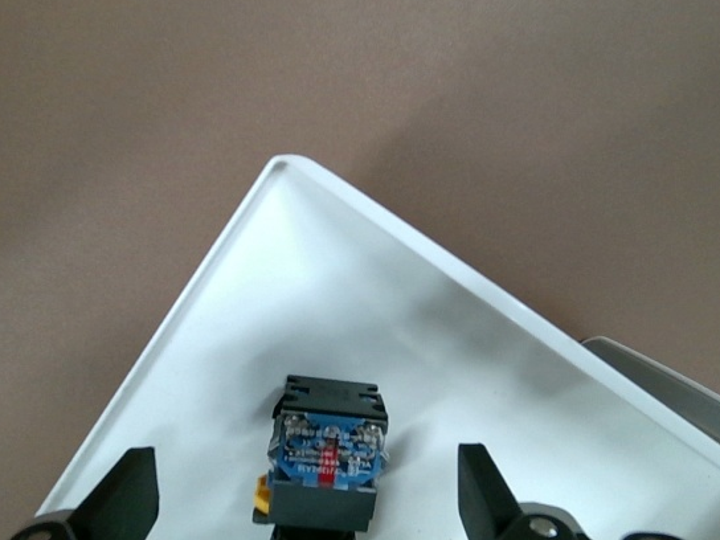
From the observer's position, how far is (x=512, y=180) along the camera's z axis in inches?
10.02

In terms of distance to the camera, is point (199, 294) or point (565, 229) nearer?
point (199, 294)

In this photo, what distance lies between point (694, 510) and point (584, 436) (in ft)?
0.156

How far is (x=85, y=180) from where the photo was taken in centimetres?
23.7

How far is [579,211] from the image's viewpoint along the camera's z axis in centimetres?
26.0

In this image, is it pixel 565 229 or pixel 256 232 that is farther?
pixel 565 229

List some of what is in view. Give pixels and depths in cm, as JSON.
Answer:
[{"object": "button", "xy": [327, 459], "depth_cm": 15.4}]

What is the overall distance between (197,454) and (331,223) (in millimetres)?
96

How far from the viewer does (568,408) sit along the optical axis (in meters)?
0.179

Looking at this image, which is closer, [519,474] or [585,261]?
[519,474]

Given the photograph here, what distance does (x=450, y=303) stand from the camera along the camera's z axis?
6.54 inches

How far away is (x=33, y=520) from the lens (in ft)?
0.349

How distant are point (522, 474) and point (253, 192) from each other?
0.455 ft

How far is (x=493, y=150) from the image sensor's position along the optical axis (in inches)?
9.88

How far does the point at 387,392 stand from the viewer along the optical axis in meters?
0.180

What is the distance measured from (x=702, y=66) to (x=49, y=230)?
1.067 ft

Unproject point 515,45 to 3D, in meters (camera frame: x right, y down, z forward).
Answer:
(0.073, -0.106, 0.243)

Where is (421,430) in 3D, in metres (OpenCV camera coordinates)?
(0.022, 0.058, 0.184)
